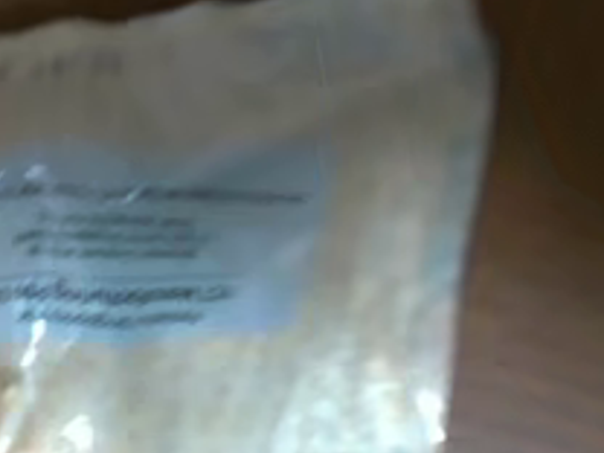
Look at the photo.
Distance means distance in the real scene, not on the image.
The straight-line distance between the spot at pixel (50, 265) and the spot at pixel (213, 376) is 0.035 metres.
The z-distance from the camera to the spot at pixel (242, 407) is 0.166 metres.
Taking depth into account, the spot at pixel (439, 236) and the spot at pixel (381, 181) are 0.021 metres apart.
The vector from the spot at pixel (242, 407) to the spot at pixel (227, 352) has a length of 0.013 metres.
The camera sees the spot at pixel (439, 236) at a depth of 0.191 metres.
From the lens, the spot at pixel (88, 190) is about 0.143 metres away.
